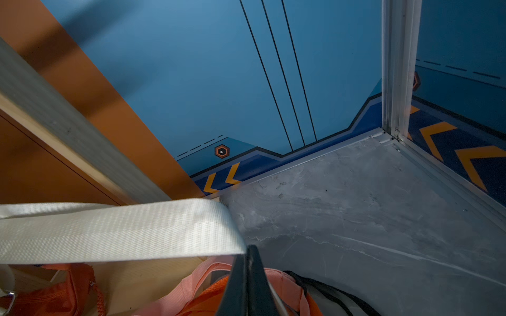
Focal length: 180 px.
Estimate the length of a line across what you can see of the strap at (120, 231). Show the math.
Actual span ≈ 3.7 cm
Opposite edges: (119, 206), (123, 260)
Span in pixels = √((123 - 119)² + (260 - 206)²) = 54 px
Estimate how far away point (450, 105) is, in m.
0.330
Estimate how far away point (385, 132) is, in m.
0.477
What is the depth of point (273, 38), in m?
0.370
